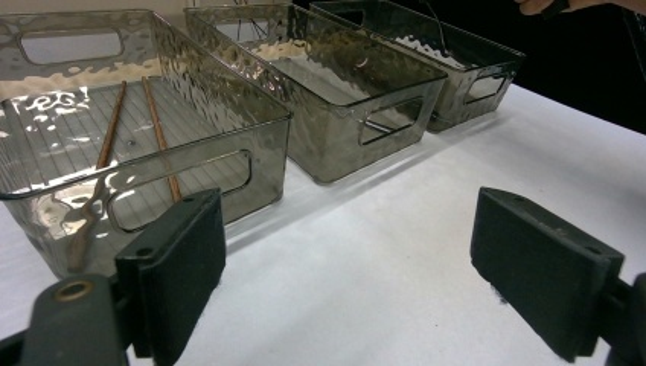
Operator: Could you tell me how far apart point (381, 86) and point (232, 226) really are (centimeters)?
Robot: 24.5 cm
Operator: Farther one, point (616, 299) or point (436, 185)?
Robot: point (436, 185)
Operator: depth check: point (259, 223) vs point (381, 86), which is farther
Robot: point (381, 86)
